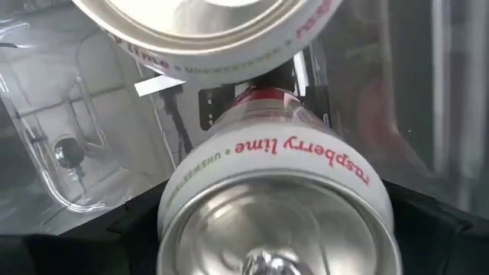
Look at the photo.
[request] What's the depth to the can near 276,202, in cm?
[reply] 6.0 cm
